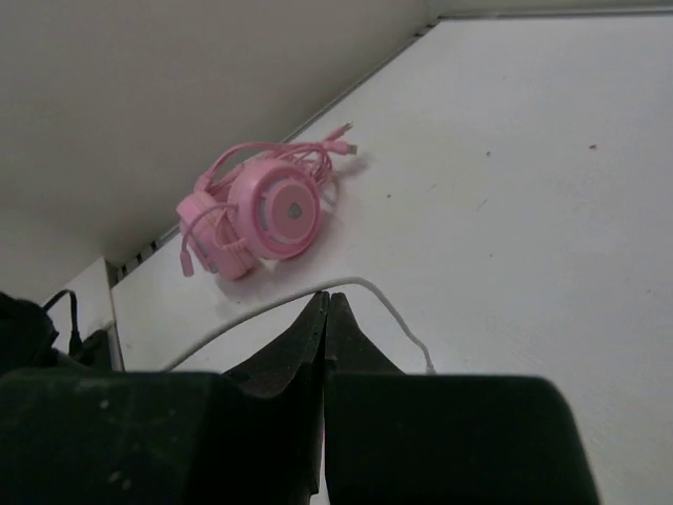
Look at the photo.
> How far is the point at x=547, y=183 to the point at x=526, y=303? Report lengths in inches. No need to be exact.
5
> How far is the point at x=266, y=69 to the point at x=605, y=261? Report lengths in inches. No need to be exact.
23
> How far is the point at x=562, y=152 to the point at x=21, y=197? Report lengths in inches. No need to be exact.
27
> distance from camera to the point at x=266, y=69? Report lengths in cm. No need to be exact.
68
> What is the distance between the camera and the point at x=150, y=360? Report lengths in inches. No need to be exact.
18
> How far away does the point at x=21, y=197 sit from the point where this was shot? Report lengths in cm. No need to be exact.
58
